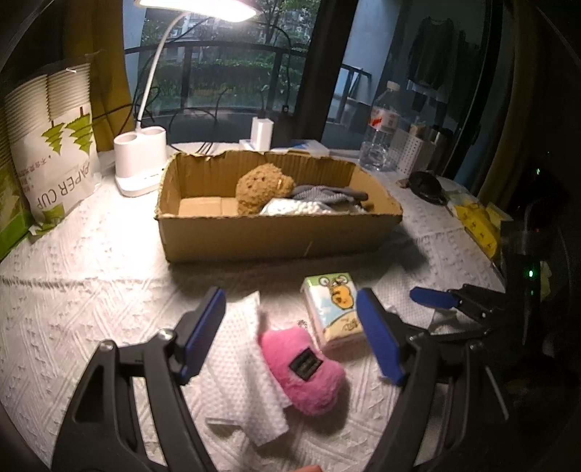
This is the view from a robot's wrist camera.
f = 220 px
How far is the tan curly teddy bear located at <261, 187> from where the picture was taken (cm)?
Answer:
Roughly 25.7 centimeters.
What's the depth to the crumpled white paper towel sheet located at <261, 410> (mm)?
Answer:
Roughly 105 millimeters.
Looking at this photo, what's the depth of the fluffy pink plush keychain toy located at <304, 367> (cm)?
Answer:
Roughly 12.7 centimeters.
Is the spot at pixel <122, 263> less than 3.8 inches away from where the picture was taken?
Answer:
No.
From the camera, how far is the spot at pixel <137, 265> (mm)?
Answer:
Roughly 185 millimeters.
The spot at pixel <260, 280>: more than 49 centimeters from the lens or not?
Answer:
No.
